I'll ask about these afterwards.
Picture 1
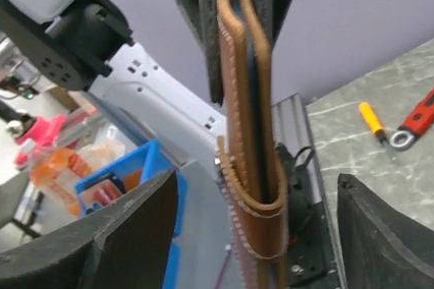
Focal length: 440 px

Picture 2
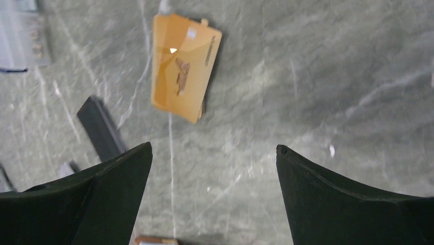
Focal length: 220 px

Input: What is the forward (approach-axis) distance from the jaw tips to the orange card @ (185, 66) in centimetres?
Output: 8.3 cm
